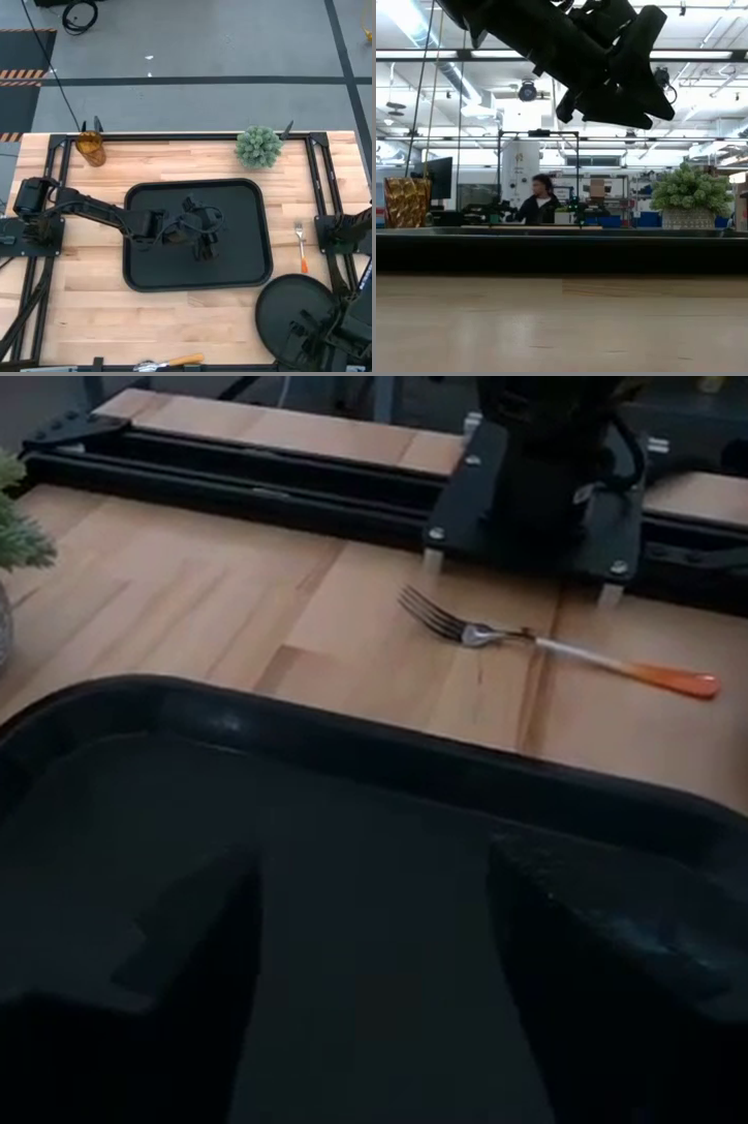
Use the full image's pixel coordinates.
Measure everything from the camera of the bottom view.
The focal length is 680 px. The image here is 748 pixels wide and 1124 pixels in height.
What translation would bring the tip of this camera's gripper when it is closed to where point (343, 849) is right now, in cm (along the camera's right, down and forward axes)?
(-1.6, 2.2, 17.8)

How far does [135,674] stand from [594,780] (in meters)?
0.239

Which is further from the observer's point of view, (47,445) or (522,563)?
(47,445)

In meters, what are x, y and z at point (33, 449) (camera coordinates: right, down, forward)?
(-0.259, -0.229, 0.495)

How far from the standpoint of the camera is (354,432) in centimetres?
57.0

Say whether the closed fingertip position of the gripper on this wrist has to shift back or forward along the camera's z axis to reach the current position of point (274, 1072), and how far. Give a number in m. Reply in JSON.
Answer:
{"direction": "forward", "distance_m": 0.113}

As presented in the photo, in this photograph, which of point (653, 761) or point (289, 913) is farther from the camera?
point (653, 761)

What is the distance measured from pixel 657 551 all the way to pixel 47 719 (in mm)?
356

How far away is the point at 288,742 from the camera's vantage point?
31.7 cm

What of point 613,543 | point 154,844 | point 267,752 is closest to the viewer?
point 154,844

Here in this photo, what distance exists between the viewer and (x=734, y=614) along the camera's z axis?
0.418 m

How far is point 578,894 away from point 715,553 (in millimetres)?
397

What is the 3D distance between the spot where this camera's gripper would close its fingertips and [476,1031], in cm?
15.4

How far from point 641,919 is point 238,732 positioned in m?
0.262

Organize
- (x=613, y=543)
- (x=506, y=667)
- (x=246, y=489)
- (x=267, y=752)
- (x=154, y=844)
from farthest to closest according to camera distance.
1. (x=246, y=489)
2. (x=613, y=543)
3. (x=506, y=667)
4. (x=267, y=752)
5. (x=154, y=844)

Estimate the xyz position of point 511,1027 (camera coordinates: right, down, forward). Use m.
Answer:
(0.048, 0.098, 0.240)

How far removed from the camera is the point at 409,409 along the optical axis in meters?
2.719

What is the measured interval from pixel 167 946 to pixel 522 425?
376 millimetres

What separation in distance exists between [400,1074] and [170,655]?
249 mm

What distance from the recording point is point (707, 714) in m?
0.359

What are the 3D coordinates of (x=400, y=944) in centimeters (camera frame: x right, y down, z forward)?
(1.0, 7.5, 25.9)

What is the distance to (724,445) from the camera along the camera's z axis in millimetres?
1838

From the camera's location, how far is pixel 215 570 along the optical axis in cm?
43.0

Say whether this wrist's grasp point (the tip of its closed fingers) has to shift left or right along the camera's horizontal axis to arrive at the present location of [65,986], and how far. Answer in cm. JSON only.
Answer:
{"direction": "left", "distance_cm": 3.0}

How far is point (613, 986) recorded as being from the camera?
0.071 metres

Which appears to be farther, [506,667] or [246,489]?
[246,489]

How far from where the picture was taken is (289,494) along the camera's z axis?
0.473 metres
